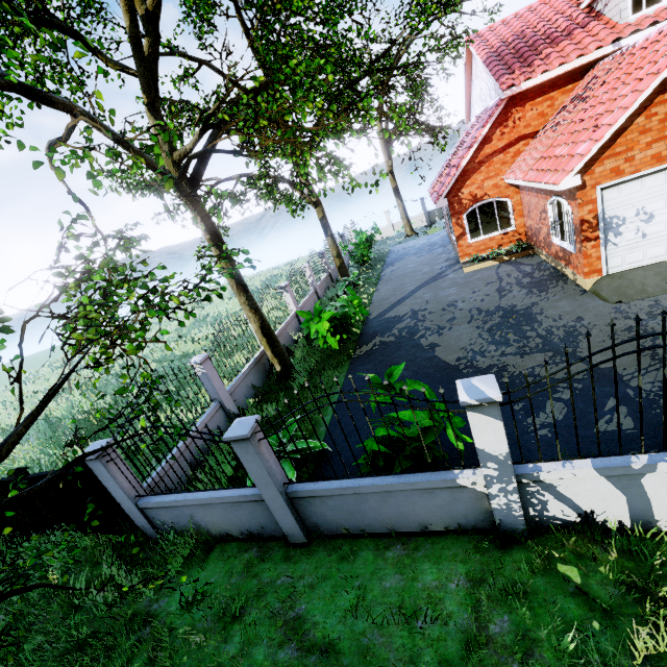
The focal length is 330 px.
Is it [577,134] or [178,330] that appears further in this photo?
[178,330]

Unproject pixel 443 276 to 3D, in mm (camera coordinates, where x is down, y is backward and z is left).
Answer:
(-2722, -15984, -5270)

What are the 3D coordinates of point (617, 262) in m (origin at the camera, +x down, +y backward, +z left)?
(-2.06, -9.61, -8.18)

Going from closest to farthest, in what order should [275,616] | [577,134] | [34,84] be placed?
[275,616] → [34,84] → [577,134]

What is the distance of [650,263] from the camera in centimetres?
940

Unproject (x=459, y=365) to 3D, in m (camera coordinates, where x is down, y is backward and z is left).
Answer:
(0.85, -8.89, -3.35)

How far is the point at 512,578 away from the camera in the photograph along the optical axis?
4.02m

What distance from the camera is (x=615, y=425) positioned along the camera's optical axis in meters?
5.64

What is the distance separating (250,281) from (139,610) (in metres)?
32.3

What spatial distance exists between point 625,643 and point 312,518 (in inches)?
152

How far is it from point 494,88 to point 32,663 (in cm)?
2171

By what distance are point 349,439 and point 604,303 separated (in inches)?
307

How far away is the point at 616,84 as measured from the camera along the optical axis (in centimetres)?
906

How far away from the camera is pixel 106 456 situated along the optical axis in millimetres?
6125

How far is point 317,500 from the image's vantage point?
5.22 metres

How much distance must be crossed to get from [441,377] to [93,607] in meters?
8.23

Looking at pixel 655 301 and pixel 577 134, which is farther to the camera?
pixel 577 134

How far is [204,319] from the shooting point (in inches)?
1041

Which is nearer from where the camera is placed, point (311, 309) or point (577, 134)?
point (577, 134)

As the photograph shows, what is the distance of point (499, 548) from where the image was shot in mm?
4379

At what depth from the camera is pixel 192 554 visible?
6.18 m

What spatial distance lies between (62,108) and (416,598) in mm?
8997

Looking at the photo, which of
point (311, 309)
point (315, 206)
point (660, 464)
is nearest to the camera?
point (660, 464)
